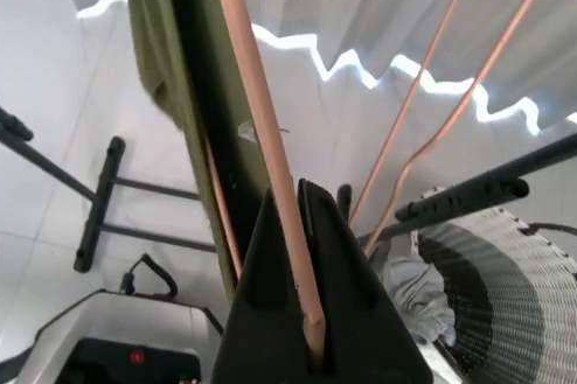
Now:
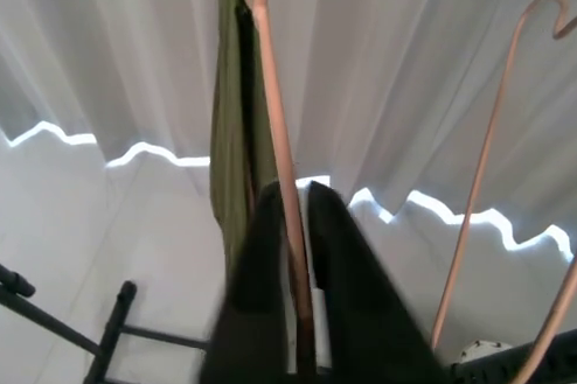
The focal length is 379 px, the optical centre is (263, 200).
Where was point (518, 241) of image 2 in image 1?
[490, 111]
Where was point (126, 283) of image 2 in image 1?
[115, 138]
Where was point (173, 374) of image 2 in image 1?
[164, 219]
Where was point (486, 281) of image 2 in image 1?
[453, 148]
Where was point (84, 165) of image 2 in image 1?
[55, 13]
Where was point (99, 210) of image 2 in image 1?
[79, 64]
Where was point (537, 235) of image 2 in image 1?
[509, 106]
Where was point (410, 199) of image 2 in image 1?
[394, 63]
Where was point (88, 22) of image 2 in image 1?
out of view
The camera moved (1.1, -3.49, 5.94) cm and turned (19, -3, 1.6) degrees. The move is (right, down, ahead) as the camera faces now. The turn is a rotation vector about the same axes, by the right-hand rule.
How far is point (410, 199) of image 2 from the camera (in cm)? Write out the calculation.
Same point in image 1: (394, 63)
Lens distortion: small
Without the rotation = (394, 63) rotated by (-19, 3, -1.6) degrees = (406, 189)
Parallax in y = 189 - 199 = -10 px
Pixels from centre = 189 - 200 = -11 px
Depth = (focal length * move down - pixels from centre * move ahead) / parallax = (379 * (-3.49) - (-11) * 5.94) / (-10) = (-1322.71 - (-65.34)) / (-10) = -1257.37 / (-10) = 125.7 cm
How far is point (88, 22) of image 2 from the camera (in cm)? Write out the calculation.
Same point in image 1: out of view, so can't triangulate
Depth by eye ≈ 95.0 cm
